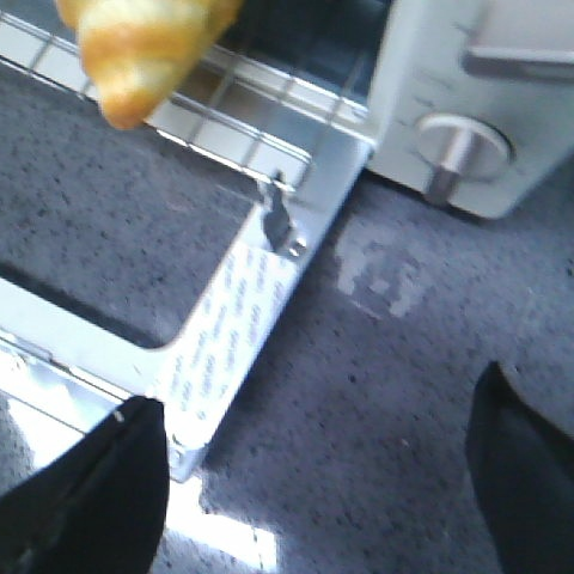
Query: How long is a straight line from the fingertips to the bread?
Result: 145 millimeters.
